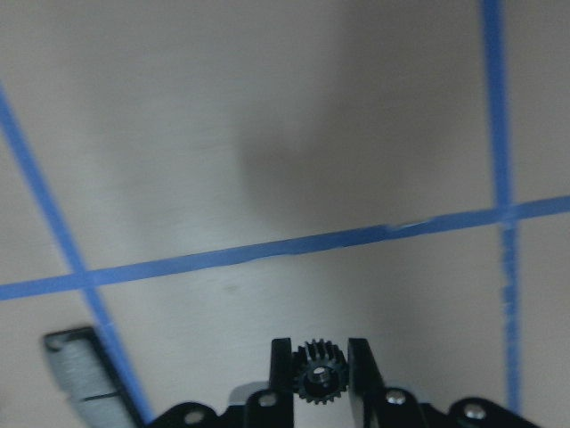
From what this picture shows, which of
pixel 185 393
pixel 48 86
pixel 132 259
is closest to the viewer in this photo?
pixel 48 86

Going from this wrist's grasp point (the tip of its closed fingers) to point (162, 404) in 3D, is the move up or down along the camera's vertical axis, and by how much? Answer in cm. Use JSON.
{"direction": "down", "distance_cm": 6.6}

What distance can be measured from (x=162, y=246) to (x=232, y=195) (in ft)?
0.16

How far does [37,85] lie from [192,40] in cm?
7.9

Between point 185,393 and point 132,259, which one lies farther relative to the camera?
point 185,393

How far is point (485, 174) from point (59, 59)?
220 millimetres

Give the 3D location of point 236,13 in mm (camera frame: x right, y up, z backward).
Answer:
(-23, 92, -189)

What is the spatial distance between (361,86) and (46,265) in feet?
0.65

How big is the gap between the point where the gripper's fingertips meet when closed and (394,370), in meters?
0.12

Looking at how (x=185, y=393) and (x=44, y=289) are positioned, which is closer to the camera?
(x=44, y=289)

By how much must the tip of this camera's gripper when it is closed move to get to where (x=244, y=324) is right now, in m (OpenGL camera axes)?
(-0.038, -0.008, -0.089)

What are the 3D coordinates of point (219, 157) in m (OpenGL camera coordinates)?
(-0.035, 0.030, -0.212)

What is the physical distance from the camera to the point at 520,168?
217 millimetres

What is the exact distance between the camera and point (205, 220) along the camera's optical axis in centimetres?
22.5

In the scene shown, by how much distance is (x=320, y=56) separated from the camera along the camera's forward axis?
196 millimetres

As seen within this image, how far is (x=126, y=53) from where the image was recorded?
0.636 ft

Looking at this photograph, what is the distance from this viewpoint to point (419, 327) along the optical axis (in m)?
0.25

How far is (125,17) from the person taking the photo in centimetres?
18.8

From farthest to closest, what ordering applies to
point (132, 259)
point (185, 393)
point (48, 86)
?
1. point (185, 393)
2. point (132, 259)
3. point (48, 86)

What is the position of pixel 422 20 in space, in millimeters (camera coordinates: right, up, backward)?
(63, 90, -191)

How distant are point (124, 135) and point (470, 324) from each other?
0.23m

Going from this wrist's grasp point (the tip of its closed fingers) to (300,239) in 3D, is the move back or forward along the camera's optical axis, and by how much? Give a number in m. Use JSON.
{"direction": "forward", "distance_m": 0.069}

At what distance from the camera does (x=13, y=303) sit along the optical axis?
0.24m

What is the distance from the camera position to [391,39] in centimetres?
19.3

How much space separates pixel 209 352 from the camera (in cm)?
25.7

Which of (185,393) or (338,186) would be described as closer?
(338,186)

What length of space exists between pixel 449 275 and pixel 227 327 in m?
0.13
